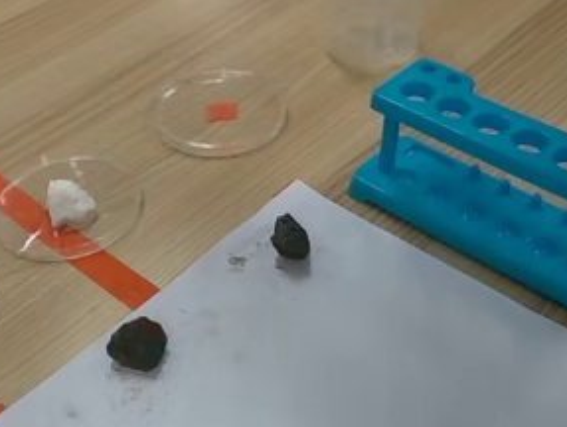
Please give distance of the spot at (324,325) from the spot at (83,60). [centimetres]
31.2 cm.
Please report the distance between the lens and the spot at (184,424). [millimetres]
357 mm.
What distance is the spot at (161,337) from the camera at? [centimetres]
38.2 cm.
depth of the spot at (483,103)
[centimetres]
42.1 cm.
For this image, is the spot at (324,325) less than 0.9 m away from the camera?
Yes.
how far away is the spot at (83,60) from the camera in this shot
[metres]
0.594 m.
